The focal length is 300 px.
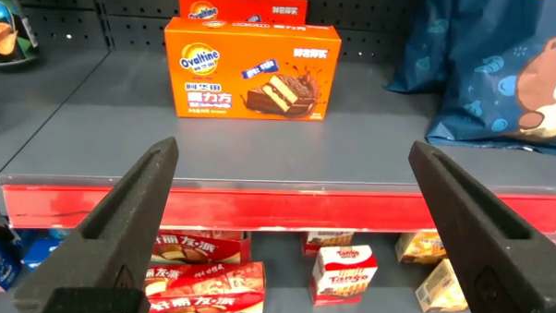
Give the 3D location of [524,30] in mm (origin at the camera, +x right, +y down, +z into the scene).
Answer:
(236, -121, 294)

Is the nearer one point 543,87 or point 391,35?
point 543,87

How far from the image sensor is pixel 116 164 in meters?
0.283

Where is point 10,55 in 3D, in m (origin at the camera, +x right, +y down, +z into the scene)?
(-0.333, -0.125, 0.376)

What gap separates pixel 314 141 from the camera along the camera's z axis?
334 millimetres

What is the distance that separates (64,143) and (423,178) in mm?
327

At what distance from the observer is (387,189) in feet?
0.979

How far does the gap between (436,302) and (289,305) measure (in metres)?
0.261

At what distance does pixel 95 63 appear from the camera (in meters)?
0.431

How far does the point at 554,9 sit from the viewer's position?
276 mm

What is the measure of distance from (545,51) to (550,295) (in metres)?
0.327

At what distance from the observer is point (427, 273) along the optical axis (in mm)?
633

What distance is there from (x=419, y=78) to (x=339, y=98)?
117 millimetres

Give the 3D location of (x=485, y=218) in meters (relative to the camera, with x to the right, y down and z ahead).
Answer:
(0.058, 0.017, 0.085)

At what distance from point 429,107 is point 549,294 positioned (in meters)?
0.396

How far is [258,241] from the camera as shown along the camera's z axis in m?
0.639

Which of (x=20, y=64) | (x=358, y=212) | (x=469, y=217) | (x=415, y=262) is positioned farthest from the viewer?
(x=415, y=262)

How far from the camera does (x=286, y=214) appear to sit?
11.45 inches

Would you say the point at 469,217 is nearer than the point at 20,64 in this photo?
Yes

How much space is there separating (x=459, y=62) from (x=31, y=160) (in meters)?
0.463

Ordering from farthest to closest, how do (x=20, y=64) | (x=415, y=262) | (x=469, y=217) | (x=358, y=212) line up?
(x=415, y=262), (x=20, y=64), (x=358, y=212), (x=469, y=217)

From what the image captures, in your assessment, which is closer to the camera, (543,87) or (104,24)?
(543,87)

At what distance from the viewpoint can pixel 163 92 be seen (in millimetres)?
384
